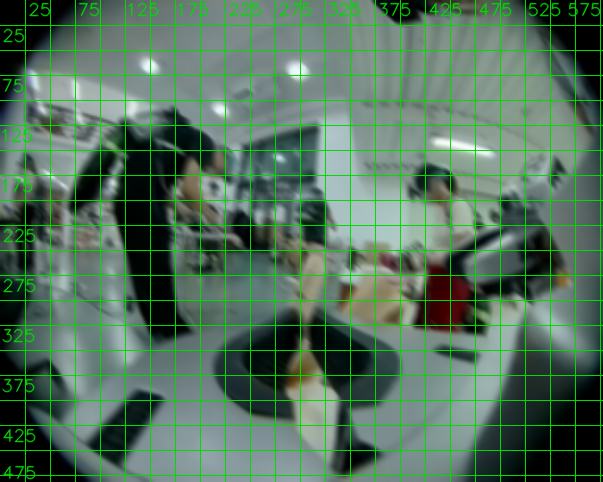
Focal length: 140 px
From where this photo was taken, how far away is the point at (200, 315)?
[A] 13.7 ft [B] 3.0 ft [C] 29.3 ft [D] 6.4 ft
B
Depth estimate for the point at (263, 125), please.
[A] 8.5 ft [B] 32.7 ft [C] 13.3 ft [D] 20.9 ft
C
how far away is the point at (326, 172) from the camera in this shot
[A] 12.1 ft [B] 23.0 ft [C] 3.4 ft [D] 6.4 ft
A
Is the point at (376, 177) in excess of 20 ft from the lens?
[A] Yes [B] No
B
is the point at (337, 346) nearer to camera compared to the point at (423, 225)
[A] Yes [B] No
A
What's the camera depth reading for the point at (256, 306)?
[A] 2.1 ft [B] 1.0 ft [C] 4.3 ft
C
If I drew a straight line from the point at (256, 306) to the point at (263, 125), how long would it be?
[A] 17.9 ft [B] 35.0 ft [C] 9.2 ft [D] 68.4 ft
A
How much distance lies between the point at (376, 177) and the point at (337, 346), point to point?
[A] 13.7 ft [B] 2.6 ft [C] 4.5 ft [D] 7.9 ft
A
